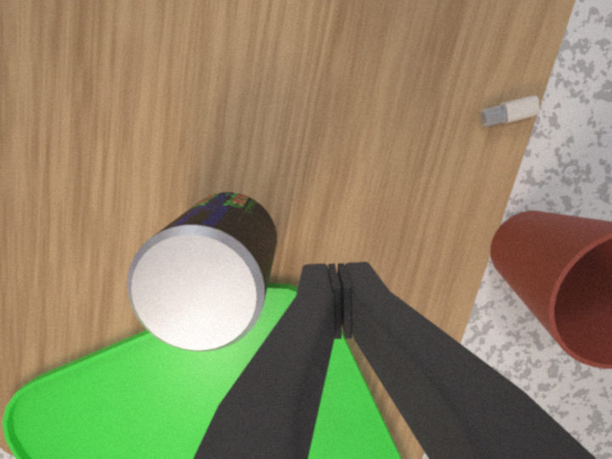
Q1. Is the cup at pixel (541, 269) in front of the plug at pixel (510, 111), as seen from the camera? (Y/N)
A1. Y

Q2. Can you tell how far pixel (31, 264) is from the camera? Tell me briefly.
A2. The depth is 32 centimeters.

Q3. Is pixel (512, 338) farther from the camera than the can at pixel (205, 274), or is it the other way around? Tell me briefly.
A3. Pixel (512, 338) is more distant.

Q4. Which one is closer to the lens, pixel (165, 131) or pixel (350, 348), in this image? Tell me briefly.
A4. Pretty sure it's pixel (165, 131).

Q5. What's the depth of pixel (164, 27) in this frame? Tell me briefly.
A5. The depth is 27 centimeters.

